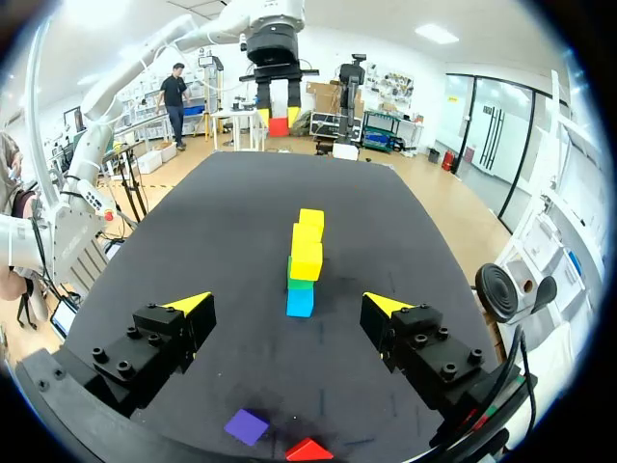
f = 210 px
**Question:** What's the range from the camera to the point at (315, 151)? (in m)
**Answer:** 3.16 m

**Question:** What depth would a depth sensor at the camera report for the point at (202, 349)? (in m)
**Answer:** 0.19 m

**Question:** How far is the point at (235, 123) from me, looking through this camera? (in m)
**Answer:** 2.60 m

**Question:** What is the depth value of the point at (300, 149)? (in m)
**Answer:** 3.22 m

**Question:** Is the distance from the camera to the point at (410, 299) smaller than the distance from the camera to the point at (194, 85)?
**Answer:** yes

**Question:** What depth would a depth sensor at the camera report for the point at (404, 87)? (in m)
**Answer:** 3.21 m

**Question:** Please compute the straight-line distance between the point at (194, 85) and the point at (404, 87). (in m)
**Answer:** 4.48 m

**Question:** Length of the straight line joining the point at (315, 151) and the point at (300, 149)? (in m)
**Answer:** 0.27 m

